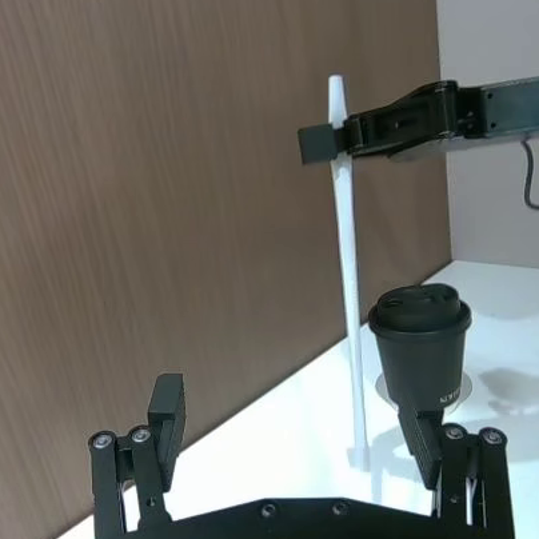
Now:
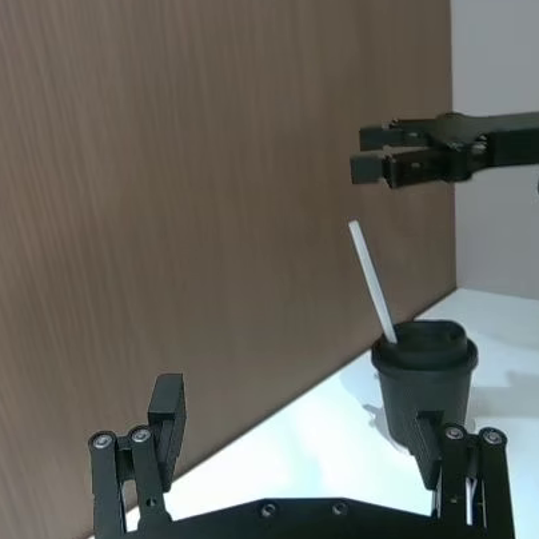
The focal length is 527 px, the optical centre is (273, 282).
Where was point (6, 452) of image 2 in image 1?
[18, 425]
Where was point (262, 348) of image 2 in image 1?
[262, 322]
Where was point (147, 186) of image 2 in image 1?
[142, 164]
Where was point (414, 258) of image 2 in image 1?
[409, 231]
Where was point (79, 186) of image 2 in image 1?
[76, 165]
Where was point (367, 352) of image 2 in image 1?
[366, 321]
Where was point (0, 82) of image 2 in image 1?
out of view
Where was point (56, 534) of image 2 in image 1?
[71, 503]
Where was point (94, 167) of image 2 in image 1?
[90, 147]
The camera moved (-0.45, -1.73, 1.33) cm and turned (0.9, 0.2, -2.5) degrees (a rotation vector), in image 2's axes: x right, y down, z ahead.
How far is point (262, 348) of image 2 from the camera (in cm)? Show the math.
Match in image 1: (262, 322)
Lens distortion: small
Without the rotation = (262, 322) rotated by (-0.9, -0.2, 2.5) degrees = (258, 330)
Shift in y = 330 - 348 = -18 px
Pixels from centre = 330 - 282 = 48 px
Depth = (focal length * move down - pixels from centre * move ahead) / shift = (527 * (-1.73) - 48 * 1.33) / (-18) = (-911.71 - 63.84) / (-18) = -975.55 / (-18) = 54.2 cm
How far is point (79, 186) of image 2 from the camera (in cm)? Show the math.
Match in image 1: (76, 165)
Lens distortion: small
Without the rotation = (76, 165) rotated by (-0.9, -0.2, 2.5) degrees = (80, 165)
Shift in y = 165 - 186 = -21 px
Pixels from centre = 165 - 282 = -117 px
Depth = (focal length * move down - pixels from centre * move ahead) / shift = (527 * (-1.73) - (-117) * 1.33) / (-21) = (-911.71 - (-155.61)) / (-21) = -756.1 / (-21) = 36.0 cm
